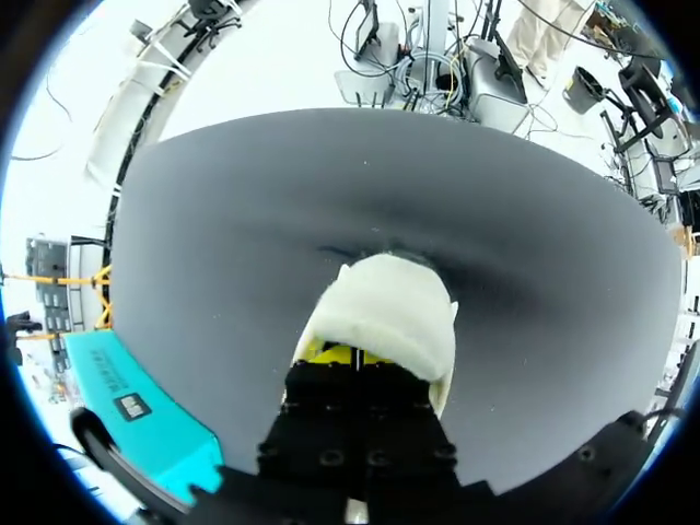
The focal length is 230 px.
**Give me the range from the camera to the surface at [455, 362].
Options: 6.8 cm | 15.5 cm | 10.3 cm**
15.5 cm

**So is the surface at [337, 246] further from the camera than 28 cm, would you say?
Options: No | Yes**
No

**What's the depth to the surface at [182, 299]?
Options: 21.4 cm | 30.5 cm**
21.4 cm

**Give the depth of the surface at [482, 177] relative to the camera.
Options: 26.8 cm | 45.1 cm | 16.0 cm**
16.0 cm

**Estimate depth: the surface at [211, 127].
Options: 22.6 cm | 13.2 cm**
22.6 cm

